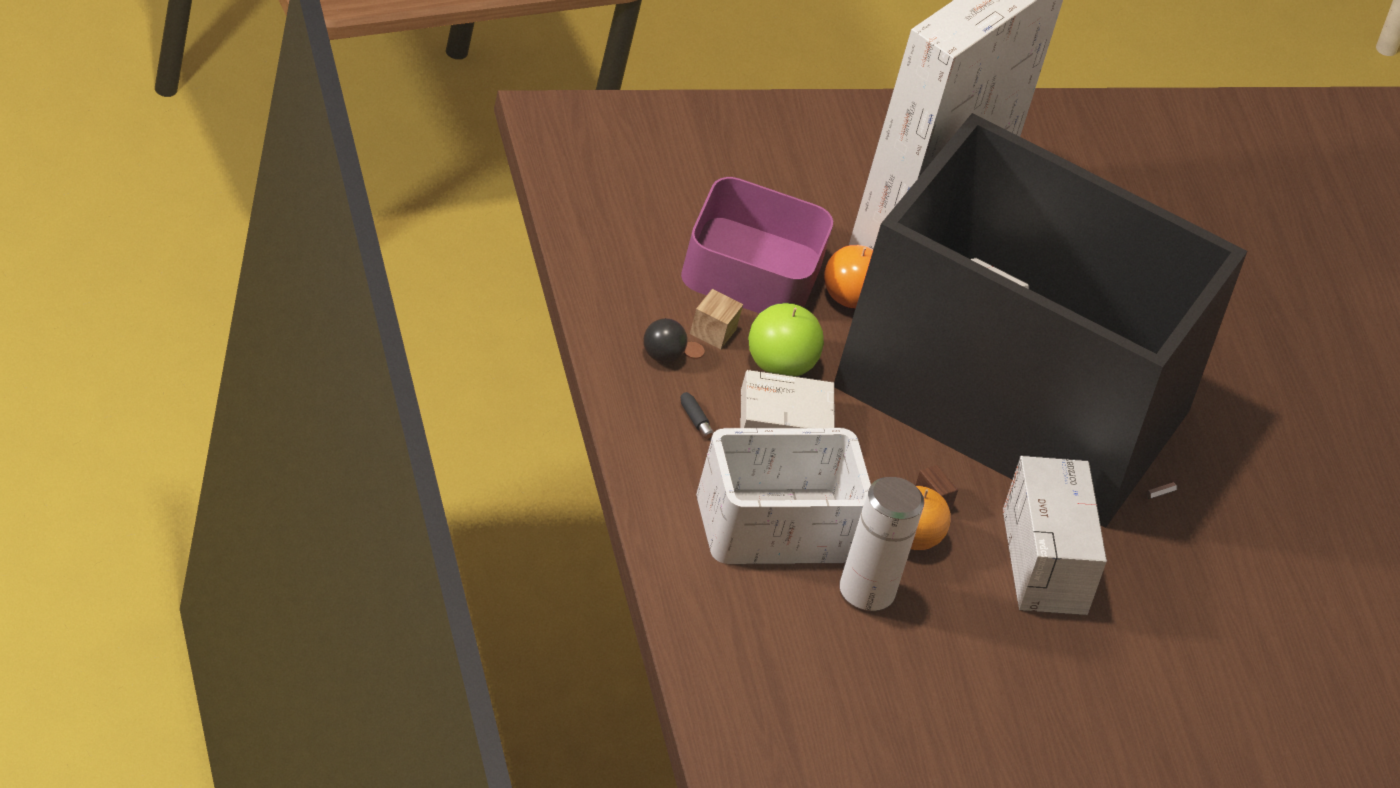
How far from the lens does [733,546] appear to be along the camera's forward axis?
4955 mm

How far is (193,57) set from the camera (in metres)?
6.503

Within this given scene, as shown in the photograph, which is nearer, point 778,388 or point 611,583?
point 778,388

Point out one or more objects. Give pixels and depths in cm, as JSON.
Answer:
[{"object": "plug", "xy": [696, 414], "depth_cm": 508.4}, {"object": "box", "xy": [785, 402], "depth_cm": 509.6}]

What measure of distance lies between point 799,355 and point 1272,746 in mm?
595

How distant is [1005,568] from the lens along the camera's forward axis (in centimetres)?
503.6

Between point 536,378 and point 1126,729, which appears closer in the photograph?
point 1126,729

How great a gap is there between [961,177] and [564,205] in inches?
15.70

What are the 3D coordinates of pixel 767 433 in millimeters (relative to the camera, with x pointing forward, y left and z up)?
(4991, -63, -37)

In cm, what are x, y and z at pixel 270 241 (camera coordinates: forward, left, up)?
(535.4, 43.1, 15.3)

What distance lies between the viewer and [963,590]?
500.5cm

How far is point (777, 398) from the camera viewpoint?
509.8 cm

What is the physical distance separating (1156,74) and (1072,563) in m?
1.968

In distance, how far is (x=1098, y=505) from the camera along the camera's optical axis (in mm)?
5088

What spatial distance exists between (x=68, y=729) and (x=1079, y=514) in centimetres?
127.9

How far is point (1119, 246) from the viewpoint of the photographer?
514.3 cm

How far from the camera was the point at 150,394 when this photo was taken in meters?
6.086
